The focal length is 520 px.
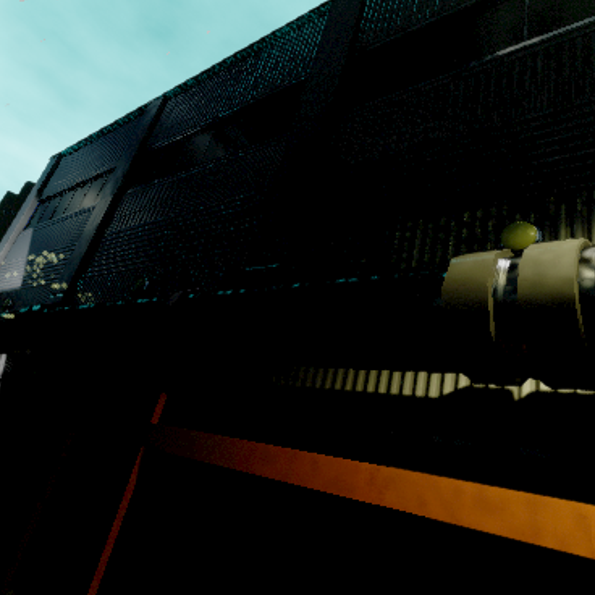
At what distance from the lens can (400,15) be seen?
399 inches

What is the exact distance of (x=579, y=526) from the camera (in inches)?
127

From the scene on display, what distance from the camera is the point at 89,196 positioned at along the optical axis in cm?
1728

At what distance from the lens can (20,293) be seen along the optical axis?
16603 millimetres

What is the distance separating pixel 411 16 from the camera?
32.3 ft

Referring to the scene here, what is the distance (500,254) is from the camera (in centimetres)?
474

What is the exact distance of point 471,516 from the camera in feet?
11.7

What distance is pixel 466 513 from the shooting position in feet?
11.8

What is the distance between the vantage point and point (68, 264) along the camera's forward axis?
47.7 feet
